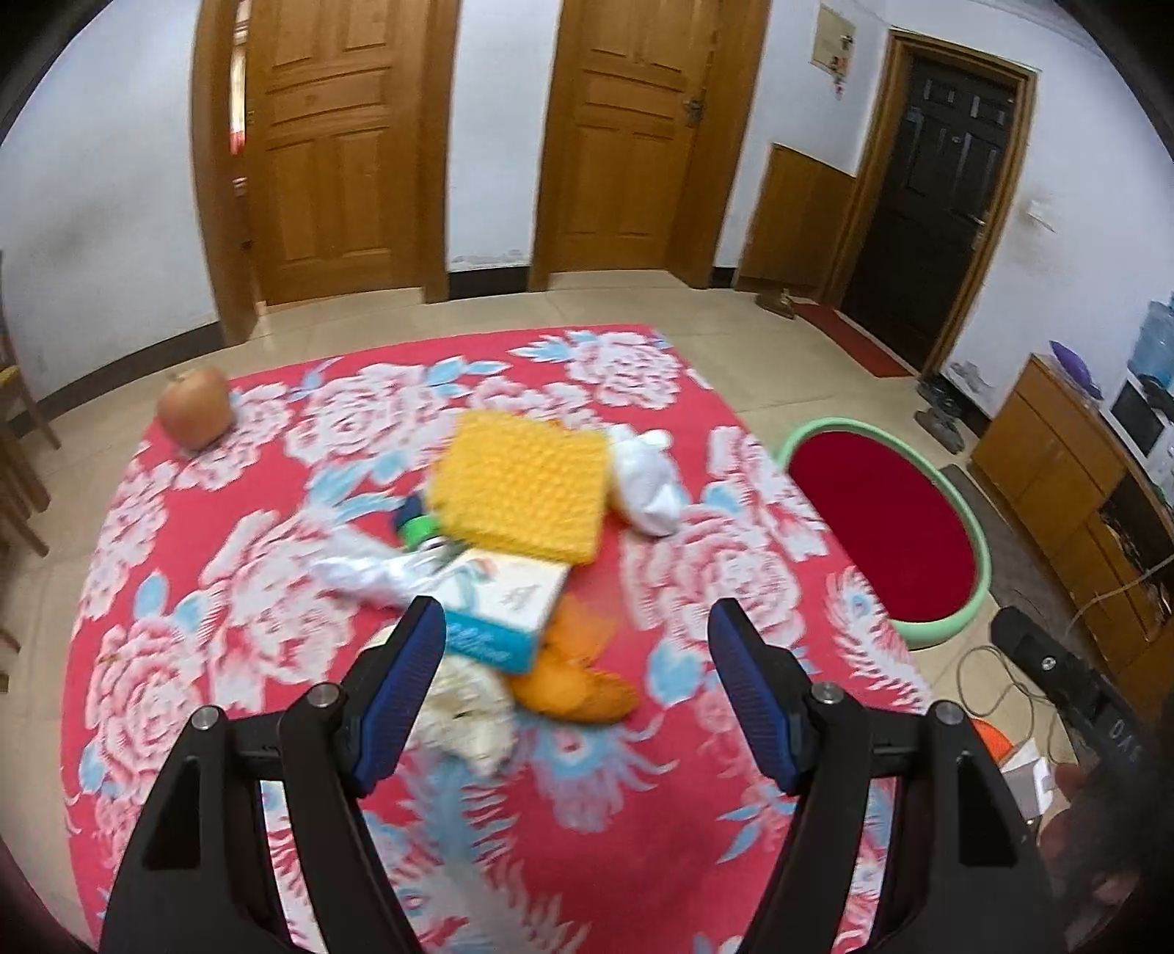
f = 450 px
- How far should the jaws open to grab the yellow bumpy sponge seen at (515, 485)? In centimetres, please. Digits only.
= 9.1
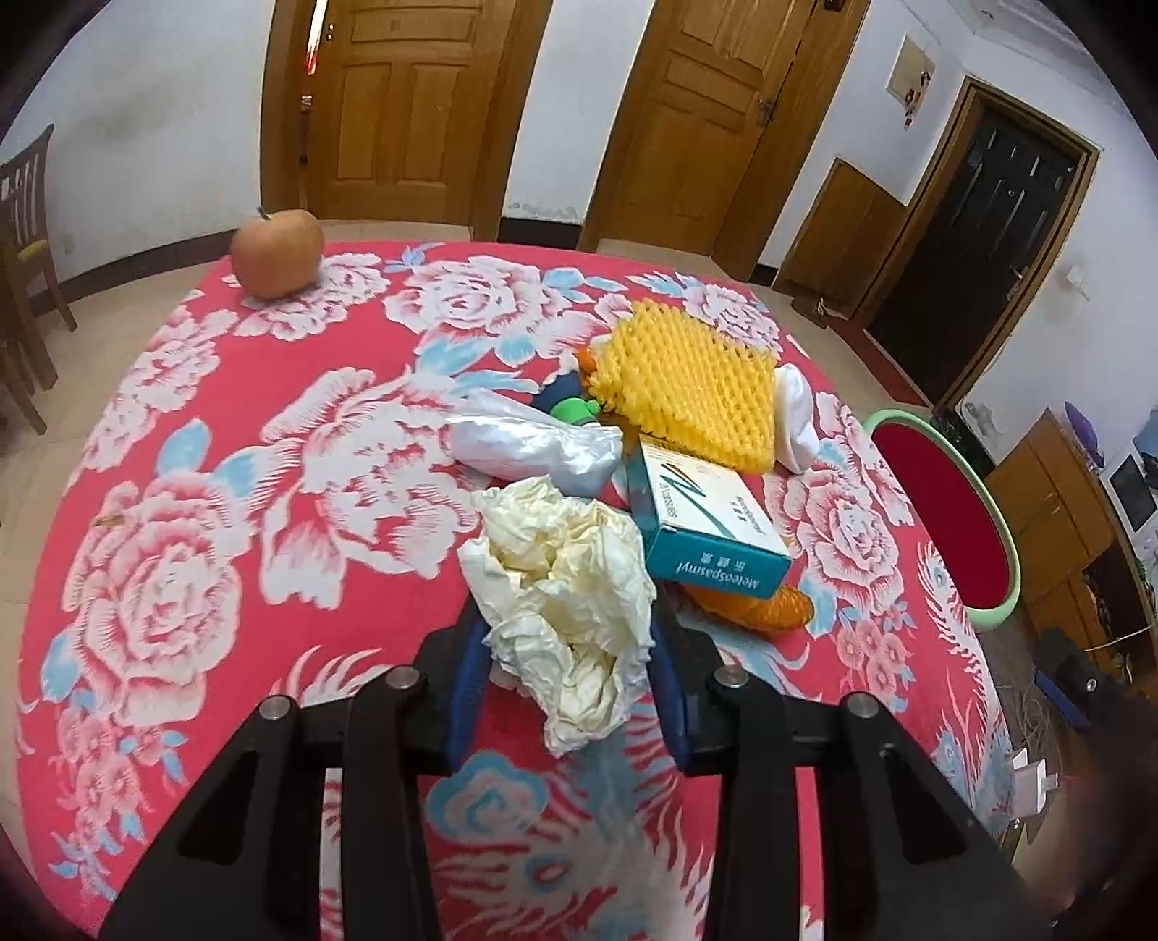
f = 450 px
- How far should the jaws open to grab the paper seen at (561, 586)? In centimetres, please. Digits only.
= 3.9
